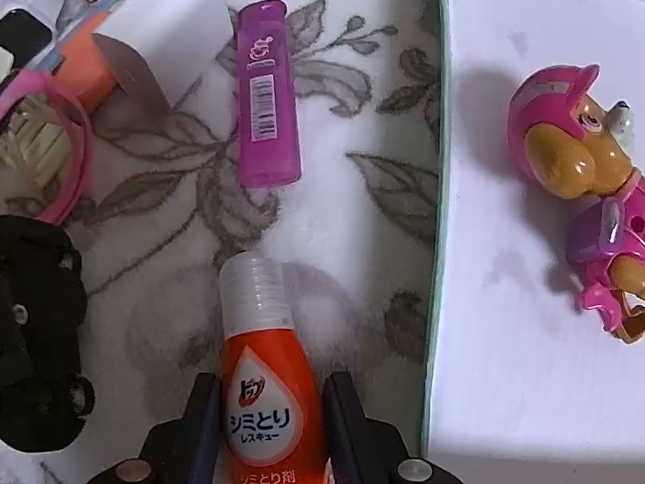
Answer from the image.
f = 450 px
The car lies at roughly five inches from the camera.
Comparing the tray with the lighter, the nearer to the camera is the tray.
